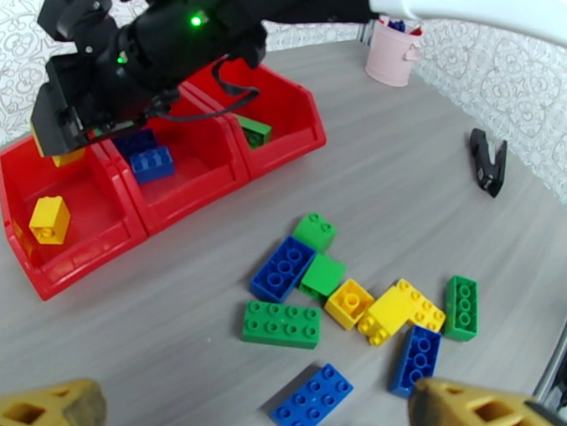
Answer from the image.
- Report the longest visible dimension of the brick near 282,323. Give it in meters. Leave out the unit.
= 0.064
- Farther one, the yellow brick near 50,220 or the green brick near 255,130?
= green brick
- 0.05 m wide hole, the brick near 282,323 pass or not
True or false?
= True
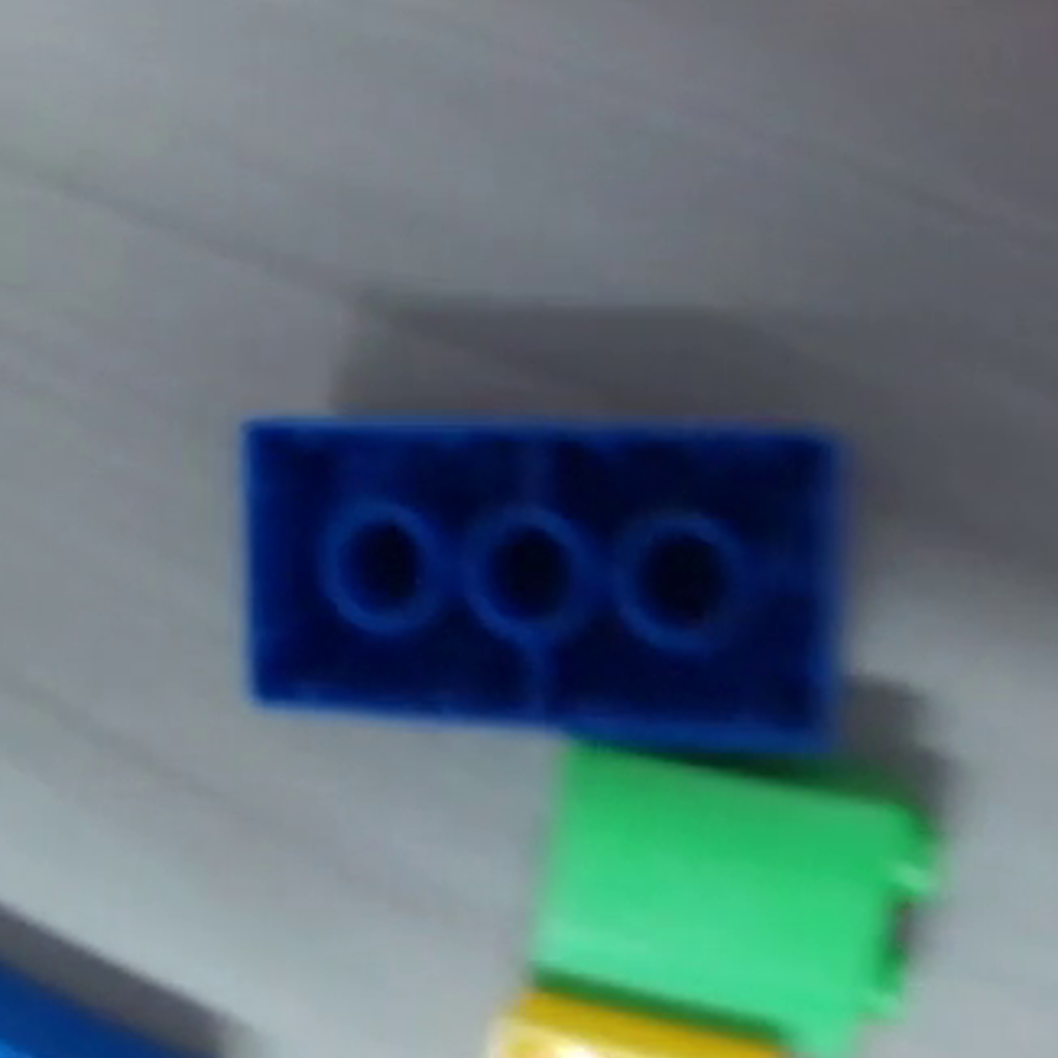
- 0.093 m wide hole, the green brick near 738,900 pass or not
True or false?
= True
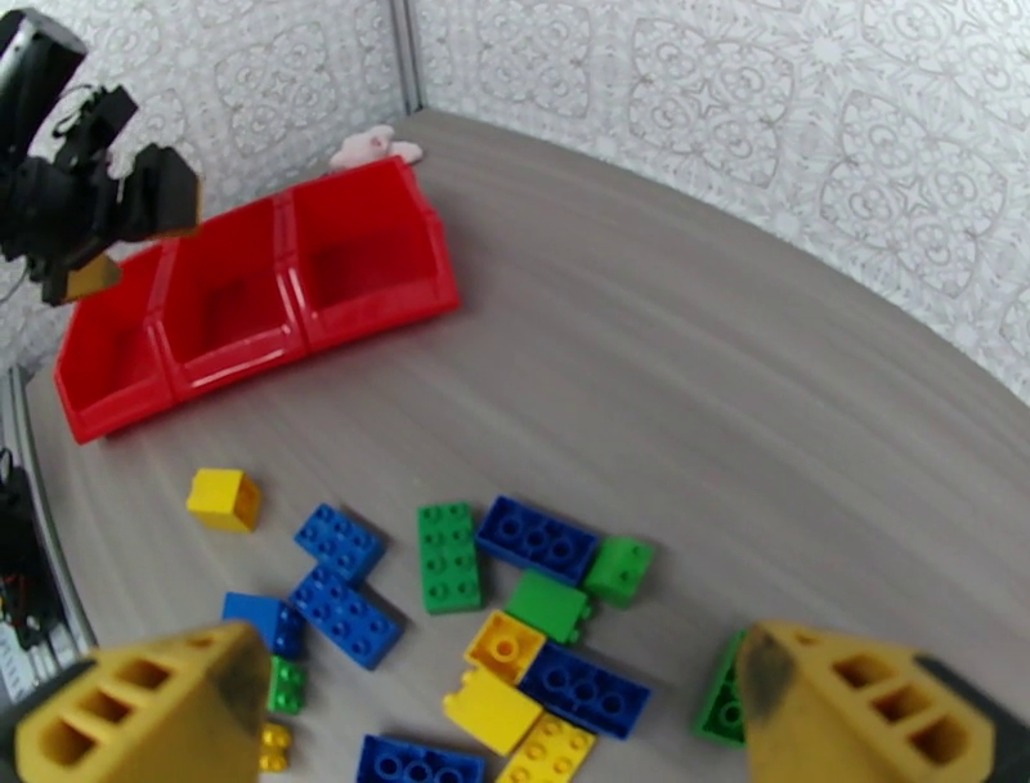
- 0.017 m wide hole, the lego near 448,553 pass or not
True or false?
= False
